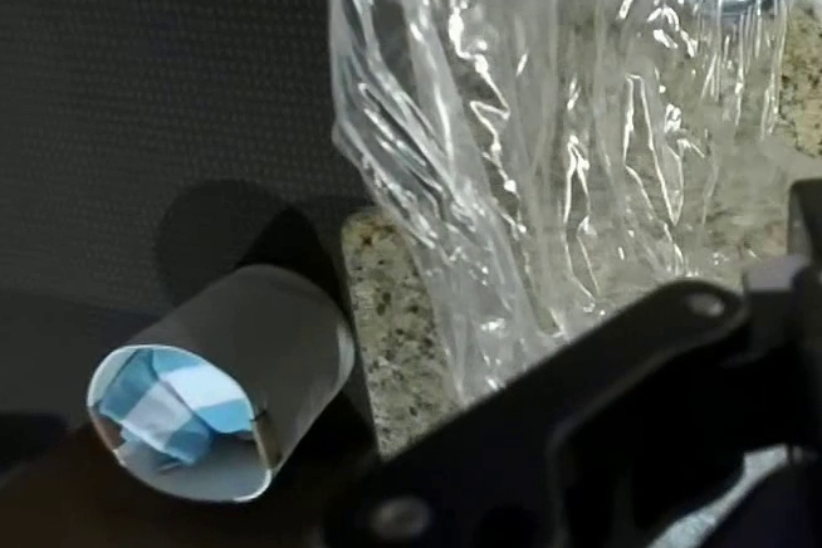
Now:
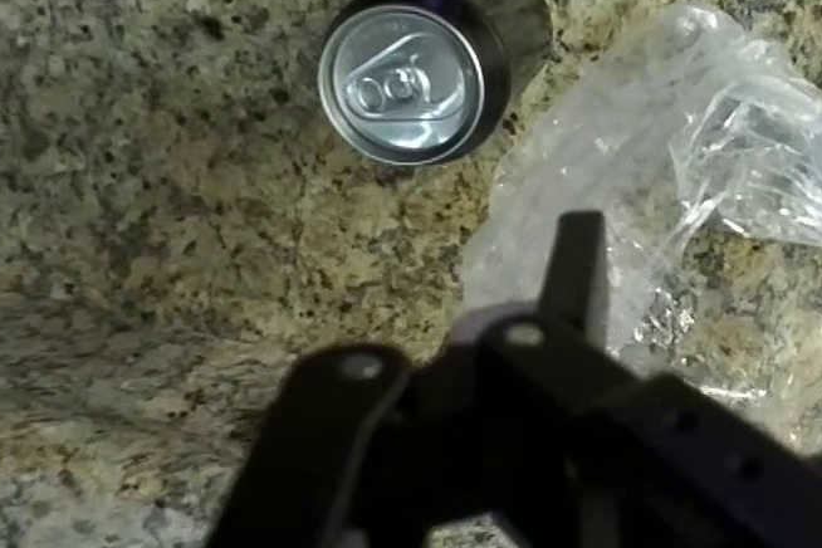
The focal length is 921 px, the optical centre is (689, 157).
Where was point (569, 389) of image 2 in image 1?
on the gripper
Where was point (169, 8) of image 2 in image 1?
out of view
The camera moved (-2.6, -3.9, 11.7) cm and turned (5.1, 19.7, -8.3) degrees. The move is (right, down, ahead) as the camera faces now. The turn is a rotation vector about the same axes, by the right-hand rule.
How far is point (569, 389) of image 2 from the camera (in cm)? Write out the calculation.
In image 1: it moves with the camera, so can't triangulate
Depth ≈ 10.3 cm
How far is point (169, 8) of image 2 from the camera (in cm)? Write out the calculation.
In image 1: out of view, so can't triangulate
Depth ≈ 41.7 cm
